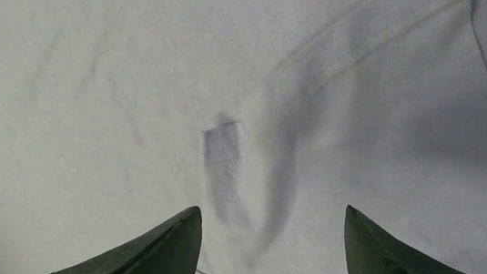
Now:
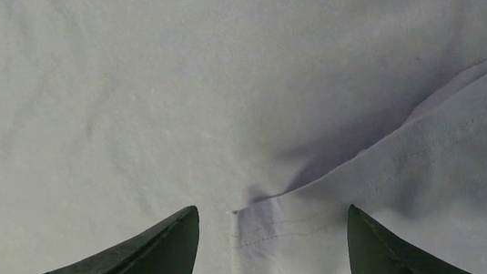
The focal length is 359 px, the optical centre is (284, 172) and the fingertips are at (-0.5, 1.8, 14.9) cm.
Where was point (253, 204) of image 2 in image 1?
[221, 126]
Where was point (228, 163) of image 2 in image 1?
[200, 92]
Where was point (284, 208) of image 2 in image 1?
[246, 131]
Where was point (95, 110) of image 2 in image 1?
[97, 52]
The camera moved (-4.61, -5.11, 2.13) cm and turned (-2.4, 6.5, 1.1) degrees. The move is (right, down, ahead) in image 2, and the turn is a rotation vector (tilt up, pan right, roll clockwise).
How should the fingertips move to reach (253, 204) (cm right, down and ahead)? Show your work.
In image 1: (221, 126)
Lens distortion: small
With the camera's turn undone = (221, 126) rotated by (2.4, -6.5, -1.1) degrees = (176, 111)
Shift in y = 111 − 204 = -93 px
Pixels from centre = 111 − 172 = -61 px
Depth = (focal length × move down − pixels from centre × move ahead) / shift = (359 × (-5.11) − (-61) × 2.13) / (-93) = (-1834.49 − (-129.93)) / (-93) = -1704.56 / (-93) = 18.3 cm
Right of the camera = (x − centre x) × depth / focal length = (253 − 284) × 18.3 / 359 = -1.6 cm
Down from the camera = (y − centre y) × depth / focal length = (204 − 172) × 18.3 / 359 = 1.6 cm
Offset = (right, down, depth) − fingertips = (-1.6, 1.6, 18.3) − (-0.5, 1.8, 14.9) = (-1.1, -0.2, 3.4) cm
Is that point where the fingertips would close? no
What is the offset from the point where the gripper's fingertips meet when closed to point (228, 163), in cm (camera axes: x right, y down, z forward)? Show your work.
In image 1: (200, 92)
Lens distortion: small
With the camera's turn undone = (200, 92) rotated by (2.4, -6.5, -1.1) degrees = (153, 75)
Shift in y = 75 − 163 = -88 px
Pixels from centre = 75 − 172 = -97 px
Depth = (focal length × move down − pixels from centre × move ahead) / shift = (359 × (-5.11) − (-97) × 2.13) / (-88) = (-1834.49 − (-206.61)) / (-88) = -1627.88 / (-88) = 18.5 cm
Right of the camera = (x − centre x) × depth / focal length = (228 − 284) × 18.5 / 359 = -2.9 cm
Down from the camera = (y − centre y) × depth / focal length = (163 − 172) × 18.5 / 359 = -0.5 cm
Offset = (right, down, depth) − fingertips = (-2.9, -0.5, 18.5) − (-0.5, 1.8, 14.9) = (-2.4, -2.3, 3.6) cm
Is that point where the fingertips would close? no
